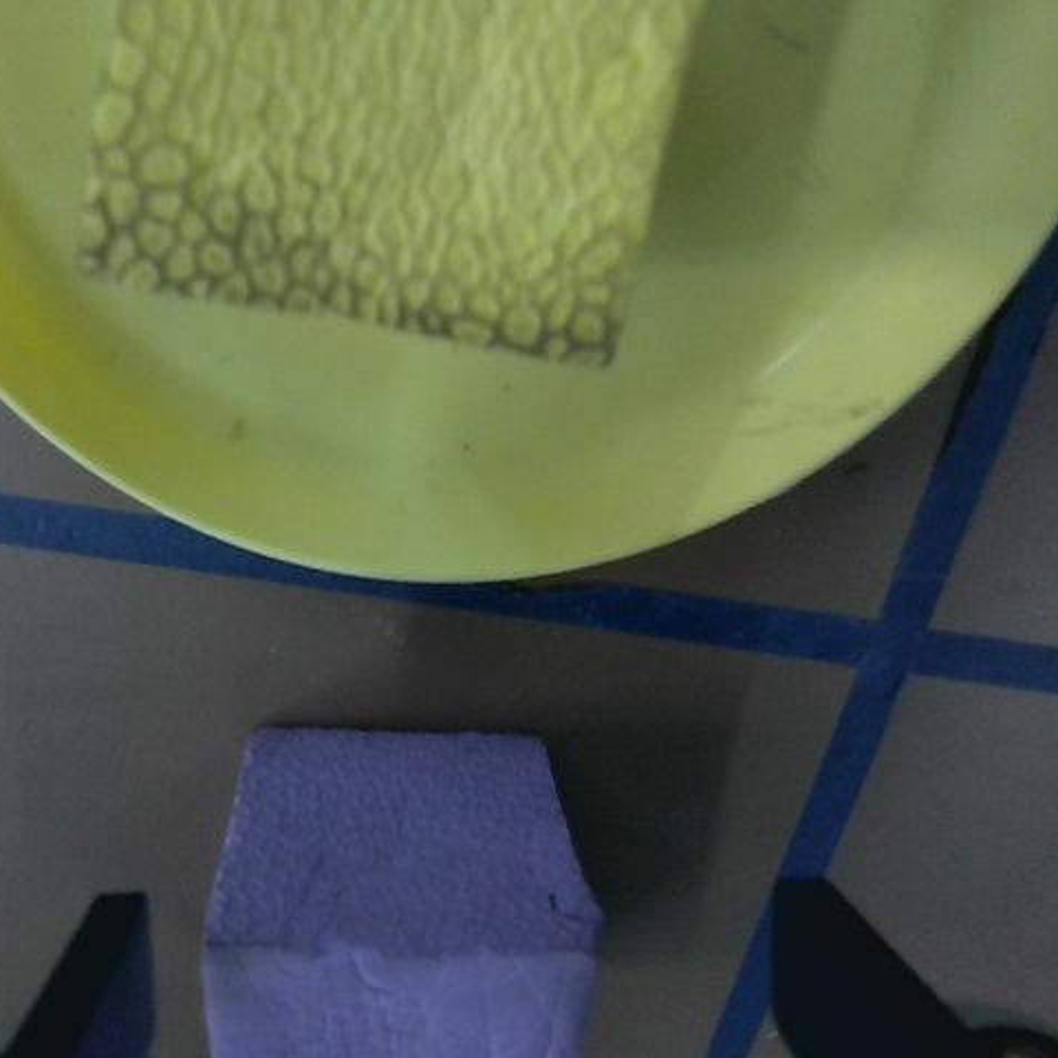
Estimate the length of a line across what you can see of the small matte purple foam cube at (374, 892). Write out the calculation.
True size ≈ 5.9 cm
Opposite edges: (212, 892), (589, 892)
Apparent size = 589 − 212 = 377 px
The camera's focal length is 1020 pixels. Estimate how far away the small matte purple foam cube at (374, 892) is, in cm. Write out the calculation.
Distance = focal length × true size ÷ apparent size = 1020 × 5.9 ÷ 377 = 16.0 cm
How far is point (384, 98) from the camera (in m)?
0.100
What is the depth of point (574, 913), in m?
0.155
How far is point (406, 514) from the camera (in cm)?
17.2
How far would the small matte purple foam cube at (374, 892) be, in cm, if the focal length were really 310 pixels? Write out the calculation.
Distance = focal length × true size ÷ apparent size = 310 × 5.9 ÷ 377 = 4.9 cm
